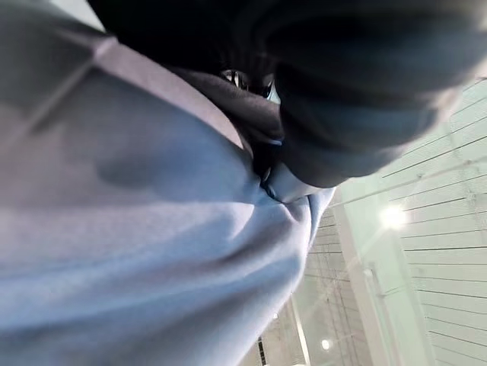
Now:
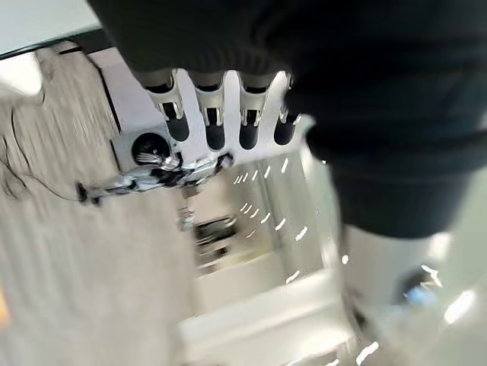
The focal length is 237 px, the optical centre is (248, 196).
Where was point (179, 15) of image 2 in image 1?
on the gripper
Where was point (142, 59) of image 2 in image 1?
on the gripper
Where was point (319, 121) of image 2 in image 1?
on the gripper
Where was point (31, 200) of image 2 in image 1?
out of view
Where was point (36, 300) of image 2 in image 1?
out of view
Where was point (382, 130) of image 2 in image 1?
on the gripper
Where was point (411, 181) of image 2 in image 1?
on the gripper
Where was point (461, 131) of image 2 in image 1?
on the gripper
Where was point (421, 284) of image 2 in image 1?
moved
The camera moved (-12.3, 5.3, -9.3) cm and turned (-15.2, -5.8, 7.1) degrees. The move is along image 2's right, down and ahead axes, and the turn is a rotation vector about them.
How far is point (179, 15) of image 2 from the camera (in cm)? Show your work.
In image 1: it moves with the camera, so can't triangulate
Depth by eye: about 6.8 cm
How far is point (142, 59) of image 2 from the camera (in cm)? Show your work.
In image 1: it moves with the camera, so can't triangulate
Depth by eye: about 8.6 cm
